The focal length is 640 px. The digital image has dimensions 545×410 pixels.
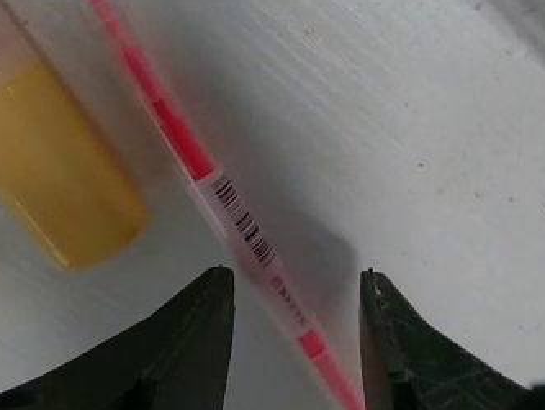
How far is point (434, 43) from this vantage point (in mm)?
138

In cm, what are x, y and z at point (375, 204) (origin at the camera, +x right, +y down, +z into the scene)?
(2.5, 0.0, 15.4)

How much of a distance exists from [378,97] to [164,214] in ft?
0.186

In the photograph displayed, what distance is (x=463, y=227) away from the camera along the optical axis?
158 millimetres

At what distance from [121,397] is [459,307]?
0.114 metres

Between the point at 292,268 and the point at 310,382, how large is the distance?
0.122 feet

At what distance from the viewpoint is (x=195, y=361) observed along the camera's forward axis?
11.0 centimetres

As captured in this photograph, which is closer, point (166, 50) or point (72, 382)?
point (72, 382)

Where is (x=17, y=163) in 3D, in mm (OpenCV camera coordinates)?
(-50, -8, 129)

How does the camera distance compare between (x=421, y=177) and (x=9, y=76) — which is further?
(x=421, y=177)

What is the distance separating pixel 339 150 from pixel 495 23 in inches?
1.72

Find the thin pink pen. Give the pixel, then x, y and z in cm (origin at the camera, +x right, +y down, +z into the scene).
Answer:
(234, 222), at (-0.9, 0.4, 15.4)

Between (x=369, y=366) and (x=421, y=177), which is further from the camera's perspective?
(x=421, y=177)

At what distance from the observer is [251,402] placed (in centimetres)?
17.9

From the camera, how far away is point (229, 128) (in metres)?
0.145

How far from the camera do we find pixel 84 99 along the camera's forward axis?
0.463 ft

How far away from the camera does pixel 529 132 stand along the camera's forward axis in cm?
14.8

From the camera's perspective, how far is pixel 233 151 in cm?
14.7
